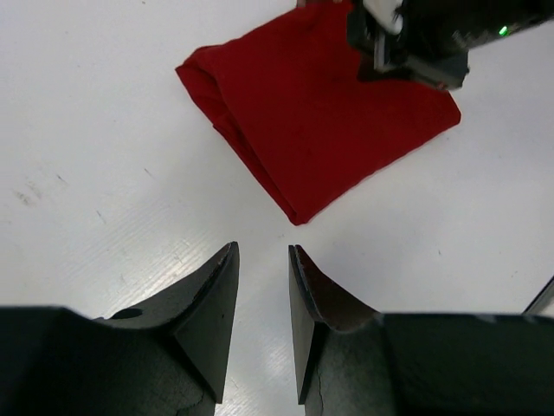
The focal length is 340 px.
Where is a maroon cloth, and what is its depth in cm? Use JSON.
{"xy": [310, 129], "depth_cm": 36.4}
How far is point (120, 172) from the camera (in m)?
0.35
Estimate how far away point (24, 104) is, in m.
0.35
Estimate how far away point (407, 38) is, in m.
0.20
